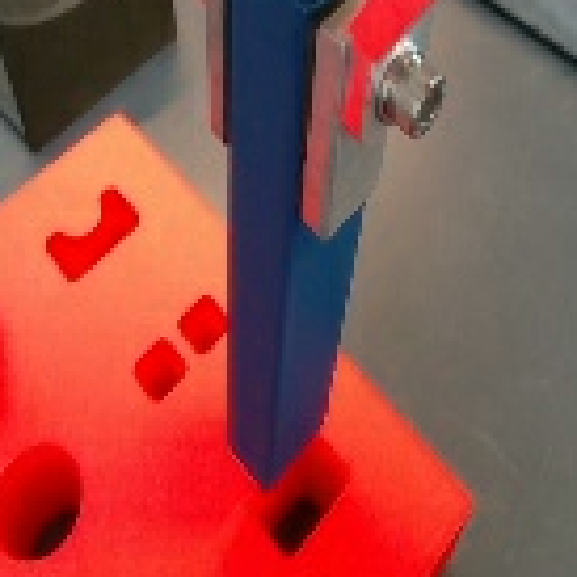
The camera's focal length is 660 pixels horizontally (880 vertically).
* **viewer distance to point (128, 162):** 33 centimetres
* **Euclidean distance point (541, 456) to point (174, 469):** 17 centimetres
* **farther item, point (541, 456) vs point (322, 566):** point (541, 456)
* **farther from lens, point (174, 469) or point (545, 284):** point (545, 284)
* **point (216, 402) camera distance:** 27 centimetres
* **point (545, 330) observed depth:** 35 centimetres
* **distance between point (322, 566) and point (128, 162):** 18 centimetres
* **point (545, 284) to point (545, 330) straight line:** 2 centimetres
